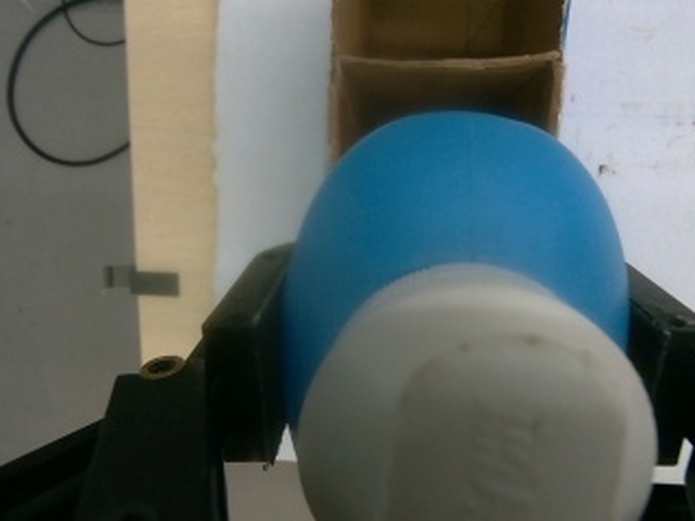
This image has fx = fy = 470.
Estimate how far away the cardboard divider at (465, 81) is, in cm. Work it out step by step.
Physical size ≈ 9.9 cm
Edges: (331, 81), (561, 81)
Apparent size = 561 - 331 = 230 px
Distance from the camera = focal length × physical size / apparent size = 470 × 9.9 / 230 = 20.2 cm
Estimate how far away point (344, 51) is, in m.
0.225
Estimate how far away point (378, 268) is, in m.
0.076
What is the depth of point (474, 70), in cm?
20.6
